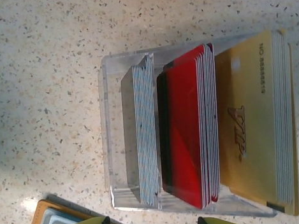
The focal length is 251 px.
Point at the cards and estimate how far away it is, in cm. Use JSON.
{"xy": [190, 128], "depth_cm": 14.4}
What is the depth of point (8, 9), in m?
0.22
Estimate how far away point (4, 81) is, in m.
0.22
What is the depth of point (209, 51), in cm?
13.5
